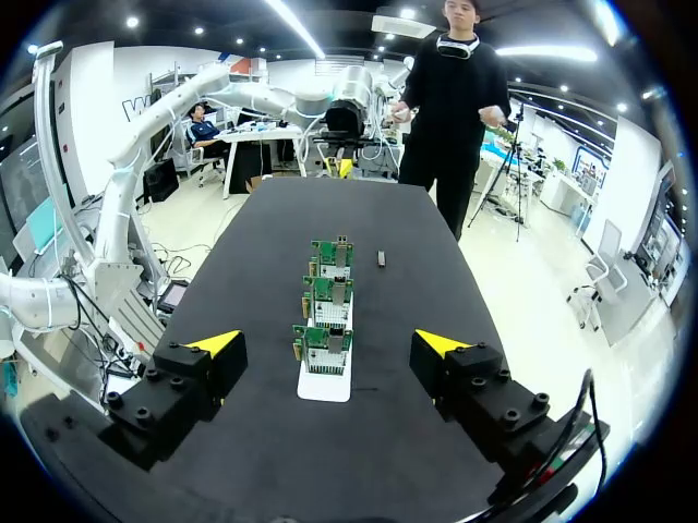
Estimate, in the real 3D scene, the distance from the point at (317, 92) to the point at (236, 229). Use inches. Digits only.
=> 17.5
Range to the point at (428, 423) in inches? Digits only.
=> 10.1
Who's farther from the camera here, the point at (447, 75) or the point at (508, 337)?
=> point at (508, 337)
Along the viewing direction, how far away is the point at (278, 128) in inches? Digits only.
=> 80.3
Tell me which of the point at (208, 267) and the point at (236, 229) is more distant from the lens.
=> point at (236, 229)
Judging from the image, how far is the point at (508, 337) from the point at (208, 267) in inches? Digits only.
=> 66.8
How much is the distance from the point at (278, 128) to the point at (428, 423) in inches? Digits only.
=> 97.0
